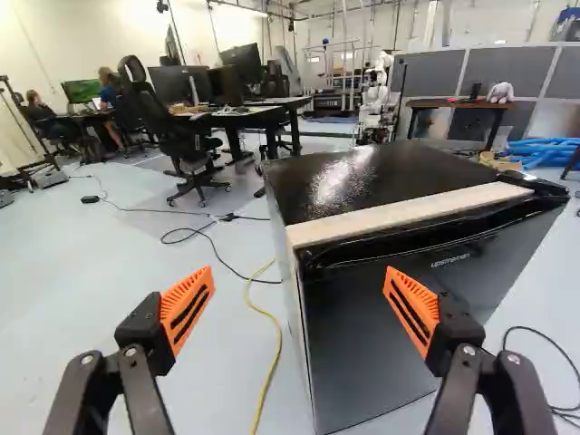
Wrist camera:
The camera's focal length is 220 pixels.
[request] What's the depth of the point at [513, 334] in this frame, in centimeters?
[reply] ~93.9 centimeters
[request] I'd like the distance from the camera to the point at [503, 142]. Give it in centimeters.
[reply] ~250.3 centimeters
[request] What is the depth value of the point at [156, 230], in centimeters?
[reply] ~180.8 centimeters
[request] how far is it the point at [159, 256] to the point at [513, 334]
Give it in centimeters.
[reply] ~205.1 centimeters
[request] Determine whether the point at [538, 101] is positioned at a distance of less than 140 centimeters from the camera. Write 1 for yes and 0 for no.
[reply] 0
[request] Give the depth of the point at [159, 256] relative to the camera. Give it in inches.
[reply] ~60.2 inches
